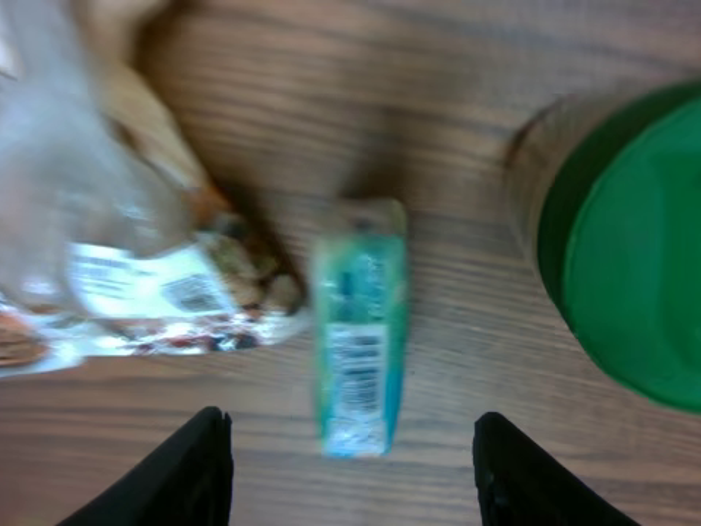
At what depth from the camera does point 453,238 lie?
178mm

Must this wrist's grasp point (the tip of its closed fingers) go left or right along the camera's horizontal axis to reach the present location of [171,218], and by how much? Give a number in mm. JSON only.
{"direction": "left", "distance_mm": 58}

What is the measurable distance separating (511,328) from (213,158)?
0.441 ft

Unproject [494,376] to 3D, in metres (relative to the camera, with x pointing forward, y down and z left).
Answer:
(0.194, 0.047, -0.060)

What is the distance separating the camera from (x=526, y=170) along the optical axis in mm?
136

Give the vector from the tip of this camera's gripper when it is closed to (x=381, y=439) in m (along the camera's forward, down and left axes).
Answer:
(0.063, 0.024, -0.008)

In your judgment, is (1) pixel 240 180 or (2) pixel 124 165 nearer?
(2) pixel 124 165

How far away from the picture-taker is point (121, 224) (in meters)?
0.151

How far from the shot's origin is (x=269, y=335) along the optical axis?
0.192 meters

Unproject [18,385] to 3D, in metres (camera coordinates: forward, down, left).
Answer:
(0.242, 0.062, 0.167)

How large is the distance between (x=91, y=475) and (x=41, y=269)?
0.465 ft

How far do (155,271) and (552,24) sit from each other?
0.495 ft

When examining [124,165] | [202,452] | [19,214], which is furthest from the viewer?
[19,214]

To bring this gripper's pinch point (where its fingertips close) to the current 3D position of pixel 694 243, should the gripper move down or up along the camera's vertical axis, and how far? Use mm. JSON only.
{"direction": "up", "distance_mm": 38}

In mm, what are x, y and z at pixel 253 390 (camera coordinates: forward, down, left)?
(218, 58, 44)

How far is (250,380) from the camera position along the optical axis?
0.216 m

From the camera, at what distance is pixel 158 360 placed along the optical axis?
221mm

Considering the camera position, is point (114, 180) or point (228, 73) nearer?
point (114, 180)

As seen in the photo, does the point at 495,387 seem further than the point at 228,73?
Yes

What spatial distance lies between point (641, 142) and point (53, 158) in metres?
0.177

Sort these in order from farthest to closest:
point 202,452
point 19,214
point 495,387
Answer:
1. point 495,387
2. point 19,214
3. point 202,452

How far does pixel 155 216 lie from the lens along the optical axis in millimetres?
146

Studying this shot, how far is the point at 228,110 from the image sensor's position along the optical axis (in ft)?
0.582

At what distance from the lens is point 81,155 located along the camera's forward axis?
0.159 metres

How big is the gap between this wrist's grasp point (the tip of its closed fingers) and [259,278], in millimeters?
91

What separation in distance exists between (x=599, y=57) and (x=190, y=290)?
155 millimetres

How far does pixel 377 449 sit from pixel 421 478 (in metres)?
0.072
